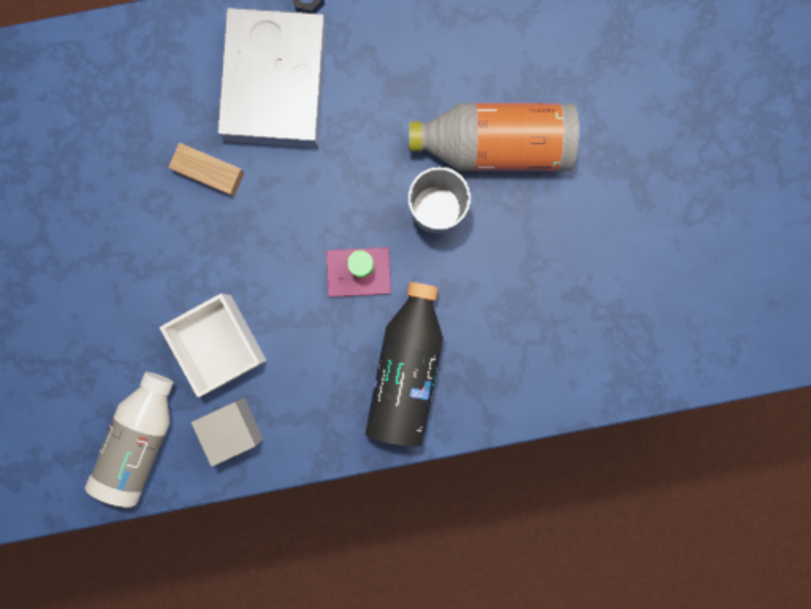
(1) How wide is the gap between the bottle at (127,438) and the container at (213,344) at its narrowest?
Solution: Approx. 2.1 centimetres.
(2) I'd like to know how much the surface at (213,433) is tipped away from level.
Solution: Approx. 0 deg.
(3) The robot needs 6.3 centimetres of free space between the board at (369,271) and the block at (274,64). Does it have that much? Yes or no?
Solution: Yes.
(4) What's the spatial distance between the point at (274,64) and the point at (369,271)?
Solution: Approx. 23.1 centimetres.
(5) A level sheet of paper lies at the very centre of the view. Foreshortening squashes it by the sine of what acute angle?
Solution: Approx. 89 deg.
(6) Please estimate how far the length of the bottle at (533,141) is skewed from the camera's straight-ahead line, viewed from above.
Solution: Approx. 89 deg.
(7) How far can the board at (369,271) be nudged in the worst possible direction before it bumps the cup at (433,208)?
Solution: Approx. 3.9 centimetres.
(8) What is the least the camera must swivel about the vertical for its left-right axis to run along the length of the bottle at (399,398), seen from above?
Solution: Approx. 79 deg.
